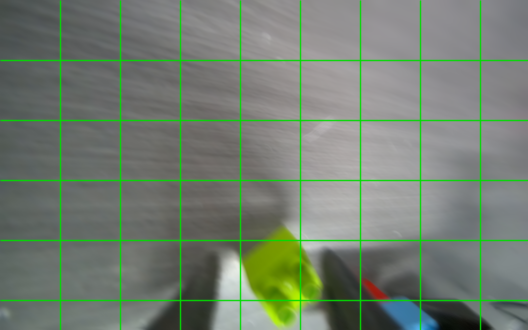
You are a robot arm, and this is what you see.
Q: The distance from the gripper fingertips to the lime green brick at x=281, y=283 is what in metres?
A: 0.010 meters
